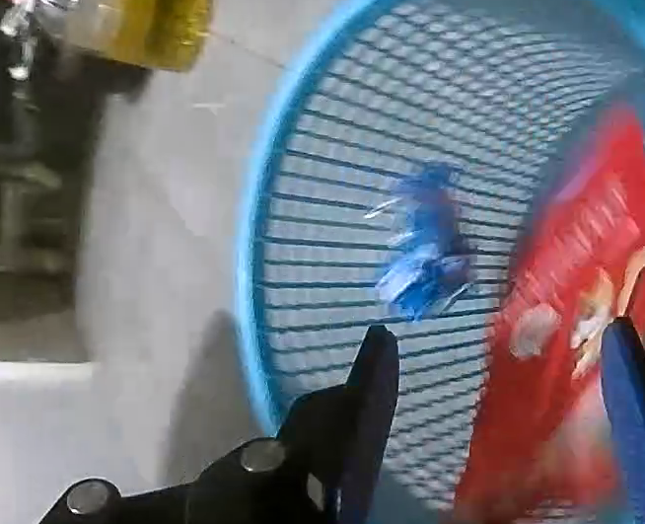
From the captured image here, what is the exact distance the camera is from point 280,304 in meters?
0.31

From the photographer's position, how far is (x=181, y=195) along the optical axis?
967 mm

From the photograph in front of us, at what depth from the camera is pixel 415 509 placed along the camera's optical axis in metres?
0.24

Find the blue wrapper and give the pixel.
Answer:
[428, 253]

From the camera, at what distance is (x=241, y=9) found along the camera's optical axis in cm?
82.9

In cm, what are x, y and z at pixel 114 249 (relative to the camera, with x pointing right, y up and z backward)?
(-46.8, 1.8, -129.9)

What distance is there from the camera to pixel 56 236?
1.70 meters

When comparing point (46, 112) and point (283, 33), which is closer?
point (283, 33)

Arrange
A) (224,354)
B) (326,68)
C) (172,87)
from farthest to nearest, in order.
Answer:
(172,87) → (224,354) → (326,68)

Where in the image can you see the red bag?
(581, 302)

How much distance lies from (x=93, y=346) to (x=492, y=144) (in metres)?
1.39

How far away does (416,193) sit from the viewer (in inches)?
13.43

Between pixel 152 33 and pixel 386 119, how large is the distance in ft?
2.47

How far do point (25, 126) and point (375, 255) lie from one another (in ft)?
4.49

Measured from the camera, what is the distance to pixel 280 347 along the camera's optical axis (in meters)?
0.30

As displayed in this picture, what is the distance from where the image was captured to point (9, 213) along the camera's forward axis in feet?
5.24

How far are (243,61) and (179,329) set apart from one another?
16.89 inches

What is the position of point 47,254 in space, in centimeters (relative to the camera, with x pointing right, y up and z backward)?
(-84.5, 0.1, -170.9)

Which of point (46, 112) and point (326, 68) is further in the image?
point (46, 112)
